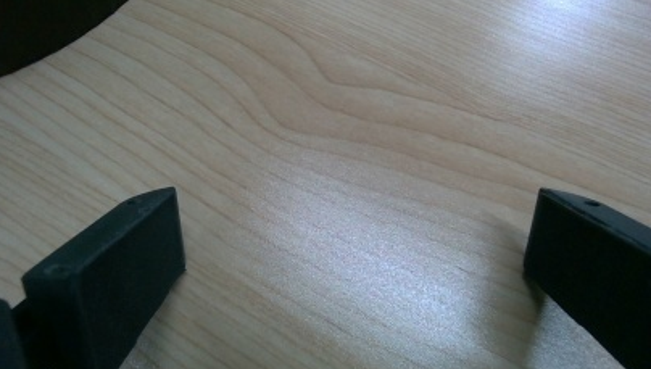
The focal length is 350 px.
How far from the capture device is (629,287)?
0.205 feet

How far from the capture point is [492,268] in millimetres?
97

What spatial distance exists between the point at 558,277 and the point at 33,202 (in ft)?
0.467

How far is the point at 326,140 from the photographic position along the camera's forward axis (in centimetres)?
11.4

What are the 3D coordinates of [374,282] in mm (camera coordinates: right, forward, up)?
(13, 95, -27)

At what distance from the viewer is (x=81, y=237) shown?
0.061 m

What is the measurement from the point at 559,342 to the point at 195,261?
9.8 centimetres

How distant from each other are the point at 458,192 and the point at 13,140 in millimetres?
144

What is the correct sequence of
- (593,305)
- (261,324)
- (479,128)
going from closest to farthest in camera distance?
(593,305) < (261,324) < (479,128)

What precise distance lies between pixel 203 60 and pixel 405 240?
9.6cm

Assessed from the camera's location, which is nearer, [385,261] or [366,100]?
[385,261]

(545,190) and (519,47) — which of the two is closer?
(545,190)

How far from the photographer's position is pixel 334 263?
3.82 inches

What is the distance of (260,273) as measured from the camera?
0.314 feet

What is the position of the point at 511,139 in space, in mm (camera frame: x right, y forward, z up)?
(61, 115, 15)

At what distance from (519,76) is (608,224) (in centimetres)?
7.8

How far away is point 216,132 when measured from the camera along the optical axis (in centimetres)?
11.5

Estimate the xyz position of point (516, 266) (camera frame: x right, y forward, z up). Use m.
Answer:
(0.053, 0.097, -0.023)

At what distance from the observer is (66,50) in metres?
0.130

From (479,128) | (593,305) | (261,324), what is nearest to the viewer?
(593,305)

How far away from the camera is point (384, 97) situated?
12.2 cm

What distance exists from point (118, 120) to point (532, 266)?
132mm
